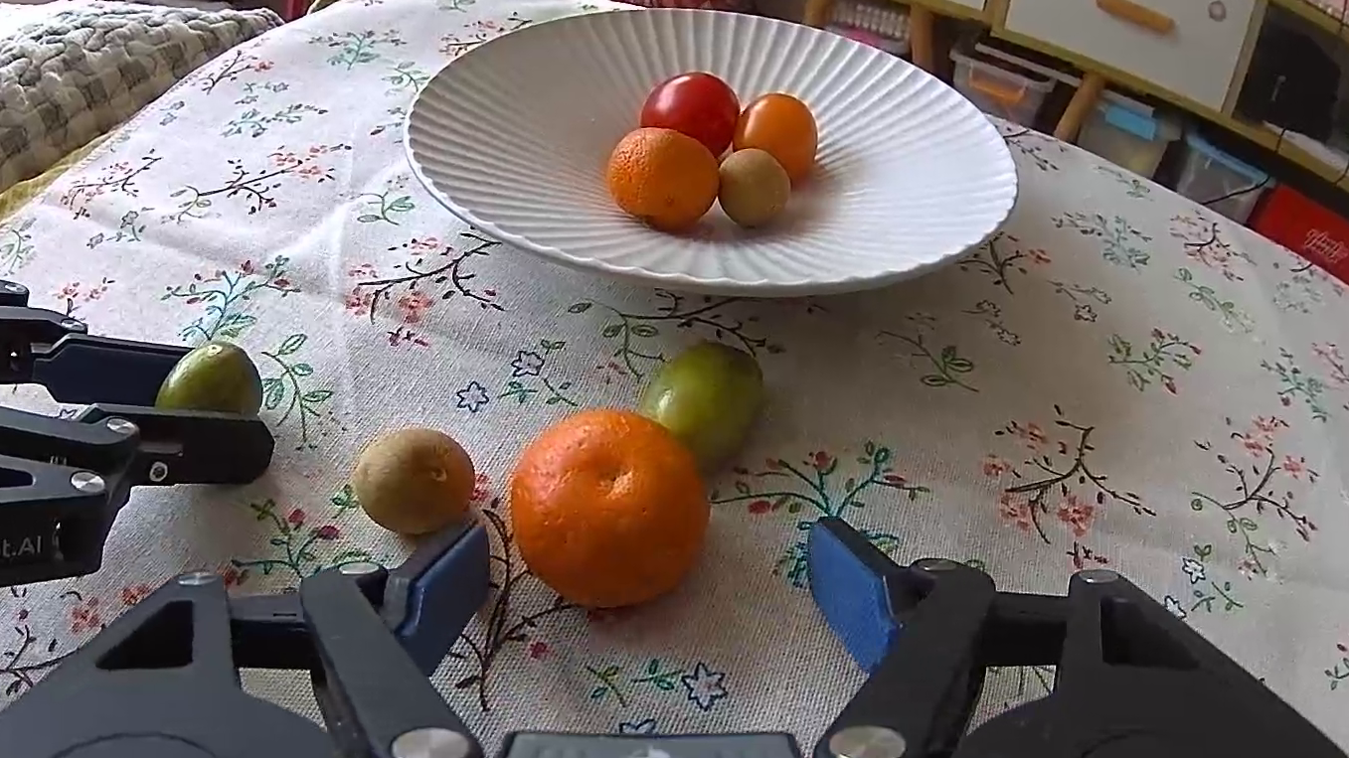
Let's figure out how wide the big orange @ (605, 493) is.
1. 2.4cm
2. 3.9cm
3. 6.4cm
2
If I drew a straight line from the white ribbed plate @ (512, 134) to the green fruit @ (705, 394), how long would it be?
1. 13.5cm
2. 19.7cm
1
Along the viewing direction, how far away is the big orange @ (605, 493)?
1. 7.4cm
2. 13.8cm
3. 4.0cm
2
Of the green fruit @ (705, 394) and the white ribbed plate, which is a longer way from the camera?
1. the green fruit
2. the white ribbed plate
2
